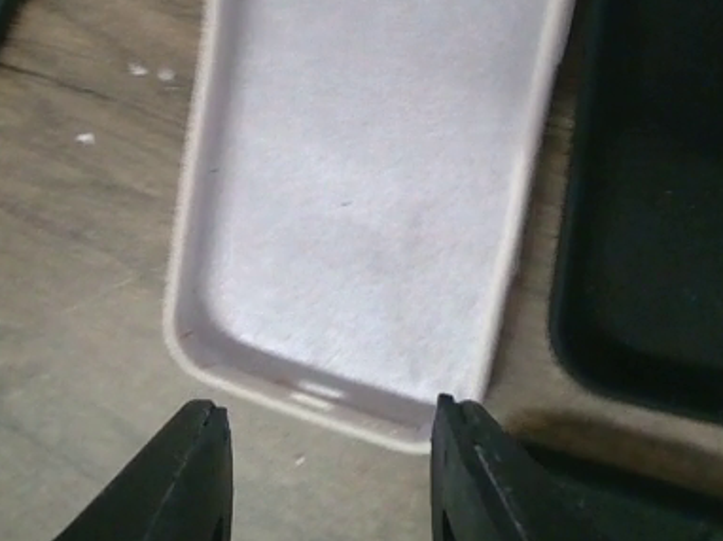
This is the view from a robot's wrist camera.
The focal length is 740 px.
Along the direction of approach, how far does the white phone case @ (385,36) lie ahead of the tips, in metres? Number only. 0.085
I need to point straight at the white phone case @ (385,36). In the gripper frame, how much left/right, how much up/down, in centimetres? right: 1.1 / up: 3.2
